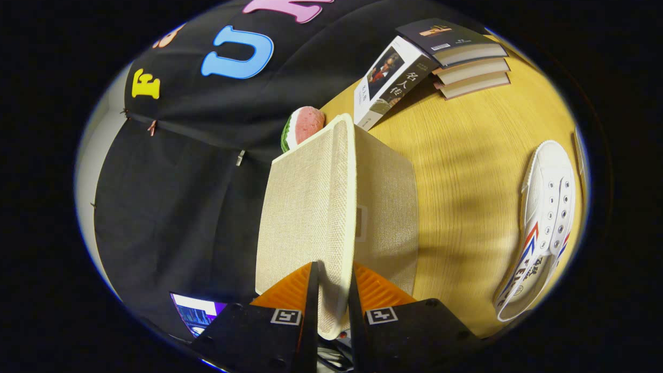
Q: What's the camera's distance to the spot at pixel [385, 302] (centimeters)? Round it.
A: 7cm
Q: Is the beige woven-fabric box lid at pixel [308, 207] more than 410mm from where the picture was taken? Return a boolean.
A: false
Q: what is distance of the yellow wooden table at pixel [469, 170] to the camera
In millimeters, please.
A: 211mm
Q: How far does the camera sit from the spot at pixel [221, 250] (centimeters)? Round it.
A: 78cm
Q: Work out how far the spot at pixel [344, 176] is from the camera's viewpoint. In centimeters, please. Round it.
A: 15cm
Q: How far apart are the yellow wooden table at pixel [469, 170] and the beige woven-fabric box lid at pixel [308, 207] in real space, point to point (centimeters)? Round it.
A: 25cm
